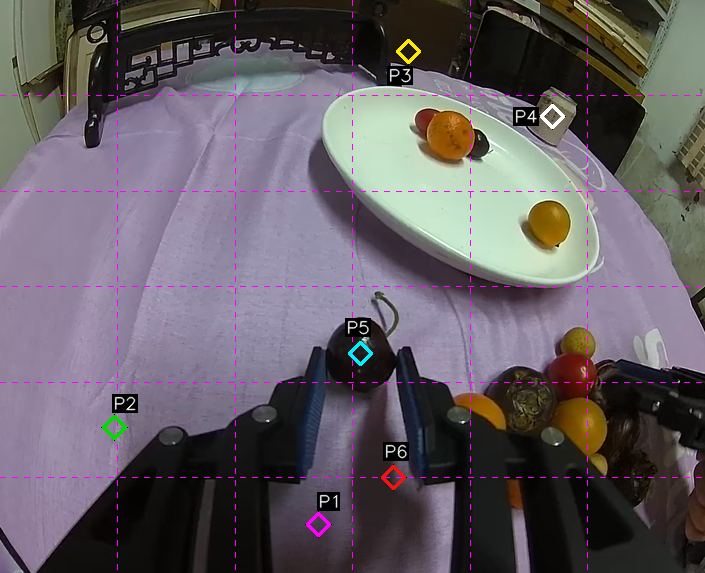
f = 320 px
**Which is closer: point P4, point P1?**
point P1

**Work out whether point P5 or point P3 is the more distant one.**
point P3

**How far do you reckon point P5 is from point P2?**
12.1 cm

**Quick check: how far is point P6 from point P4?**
52.5 cm

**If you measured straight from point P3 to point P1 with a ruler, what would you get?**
117.8 cm

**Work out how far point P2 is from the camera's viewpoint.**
10.3 cm

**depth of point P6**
11.9 cm

